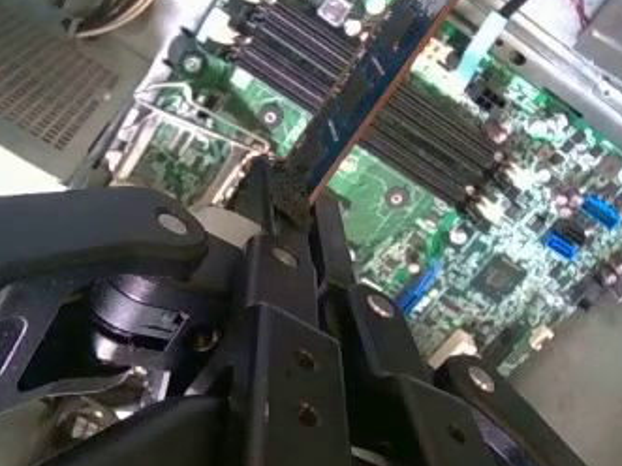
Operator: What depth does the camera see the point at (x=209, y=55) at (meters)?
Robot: 0.338 m
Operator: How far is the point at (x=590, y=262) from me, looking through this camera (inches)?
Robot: 15.4 in
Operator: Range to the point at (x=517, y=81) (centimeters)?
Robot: 34.8 cm
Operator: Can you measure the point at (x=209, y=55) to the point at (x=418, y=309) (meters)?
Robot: 0.171 m
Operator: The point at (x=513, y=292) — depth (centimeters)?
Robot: 39.7 cm
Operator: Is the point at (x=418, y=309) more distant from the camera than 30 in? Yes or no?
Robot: no
